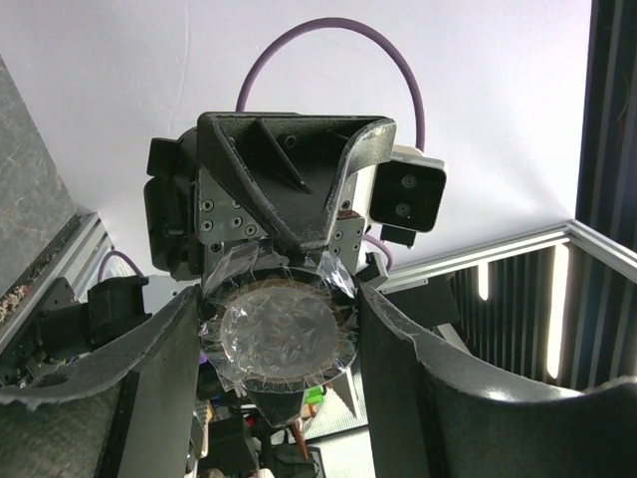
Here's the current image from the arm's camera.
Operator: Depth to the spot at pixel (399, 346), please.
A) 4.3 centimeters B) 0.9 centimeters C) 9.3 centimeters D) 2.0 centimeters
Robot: C
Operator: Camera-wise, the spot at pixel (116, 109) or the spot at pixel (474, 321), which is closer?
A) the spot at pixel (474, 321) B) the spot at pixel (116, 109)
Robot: B
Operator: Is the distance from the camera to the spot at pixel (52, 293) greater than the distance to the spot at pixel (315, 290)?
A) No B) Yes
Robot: B
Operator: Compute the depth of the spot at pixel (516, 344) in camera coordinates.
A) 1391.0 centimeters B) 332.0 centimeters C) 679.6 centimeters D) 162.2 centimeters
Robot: B
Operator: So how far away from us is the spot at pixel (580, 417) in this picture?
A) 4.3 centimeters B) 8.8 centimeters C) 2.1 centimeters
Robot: A
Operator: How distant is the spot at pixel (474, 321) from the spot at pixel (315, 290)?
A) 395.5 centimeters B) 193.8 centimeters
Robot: A
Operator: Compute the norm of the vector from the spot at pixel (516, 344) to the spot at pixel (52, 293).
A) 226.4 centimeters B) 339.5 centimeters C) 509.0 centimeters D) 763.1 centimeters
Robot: B
